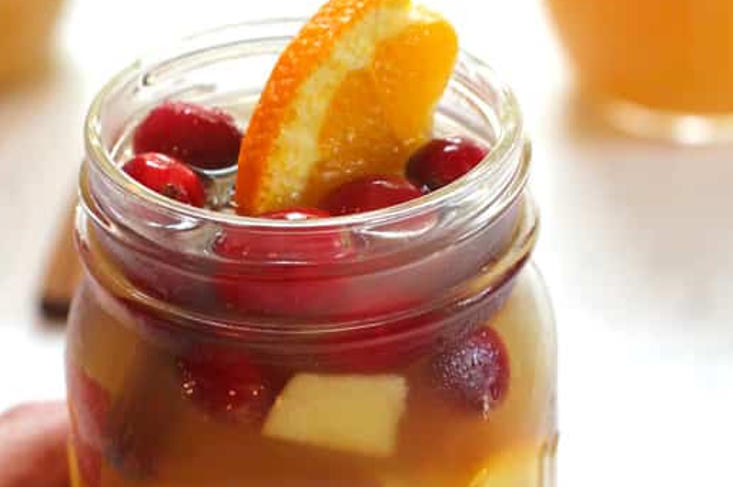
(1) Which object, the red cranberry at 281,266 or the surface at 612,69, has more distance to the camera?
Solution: The surface at 612,69.
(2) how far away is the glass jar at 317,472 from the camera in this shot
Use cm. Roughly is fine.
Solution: 47 centimeters.
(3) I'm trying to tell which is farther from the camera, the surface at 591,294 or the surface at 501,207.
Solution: The surface at 591,294.
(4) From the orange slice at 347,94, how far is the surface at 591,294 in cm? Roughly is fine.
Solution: 22 centimeters.
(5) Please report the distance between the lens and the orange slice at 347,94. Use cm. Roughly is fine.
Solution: 48 centimeters.
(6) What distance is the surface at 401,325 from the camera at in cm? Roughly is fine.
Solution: 47 centimeters.
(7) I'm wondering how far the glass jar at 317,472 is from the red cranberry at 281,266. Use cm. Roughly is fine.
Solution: 3 centimeters.
